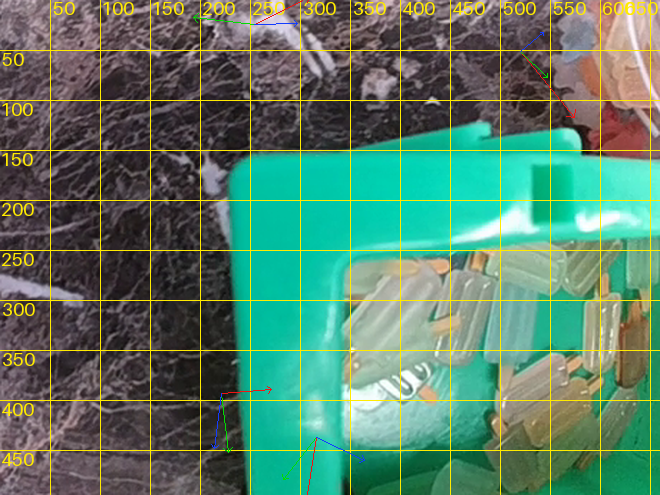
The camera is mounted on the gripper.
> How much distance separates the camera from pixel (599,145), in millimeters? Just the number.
194
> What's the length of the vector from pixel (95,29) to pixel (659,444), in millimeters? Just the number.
249
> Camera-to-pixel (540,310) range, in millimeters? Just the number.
143
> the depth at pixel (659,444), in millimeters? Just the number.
148
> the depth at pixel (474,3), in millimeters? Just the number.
181
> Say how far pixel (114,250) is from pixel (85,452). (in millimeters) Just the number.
70
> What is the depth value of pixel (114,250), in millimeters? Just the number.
143
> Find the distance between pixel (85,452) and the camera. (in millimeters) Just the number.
141
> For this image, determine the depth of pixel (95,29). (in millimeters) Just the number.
138
